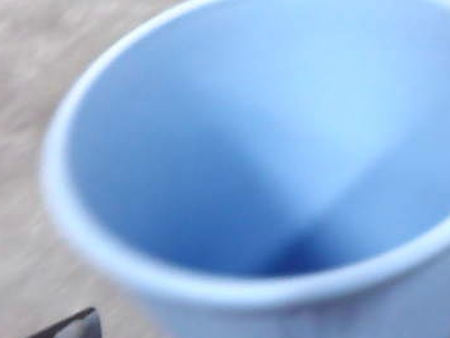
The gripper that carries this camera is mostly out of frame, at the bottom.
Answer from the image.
Move the end effector until it points at the cup — how far in each direction, sideways and vertical? Tell me briefly.
Answer:
It needs 0.4 centimeters to the left and 3.1 centimeters up.
Would the hand remain short of the cup following a 1.3 centimeters forward move along its axis?
Answer:
Yes
